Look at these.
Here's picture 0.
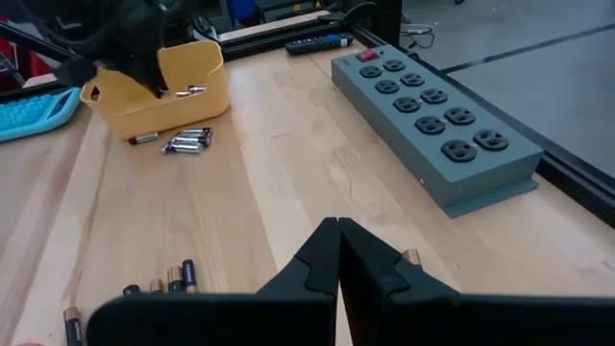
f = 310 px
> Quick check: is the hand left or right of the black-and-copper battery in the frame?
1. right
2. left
1.
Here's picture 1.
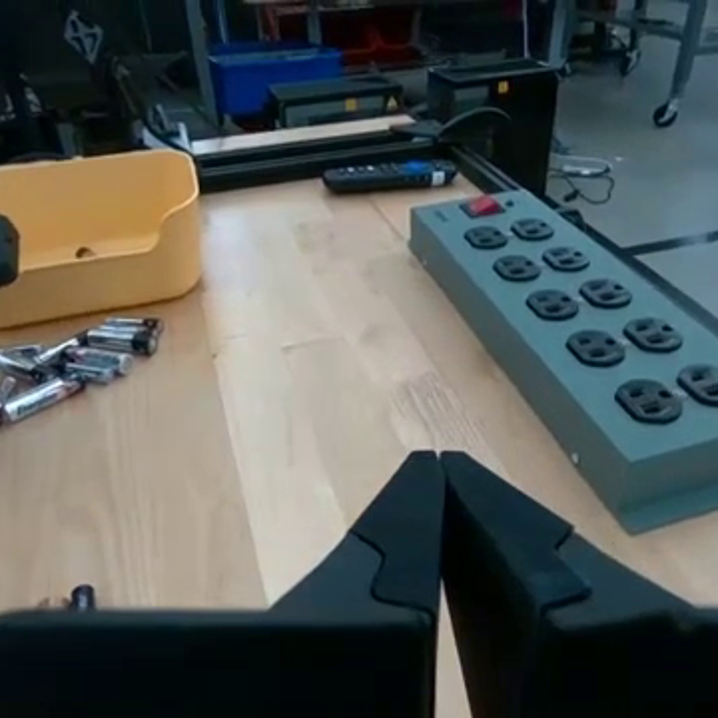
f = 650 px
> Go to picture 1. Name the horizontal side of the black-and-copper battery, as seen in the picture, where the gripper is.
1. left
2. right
2.
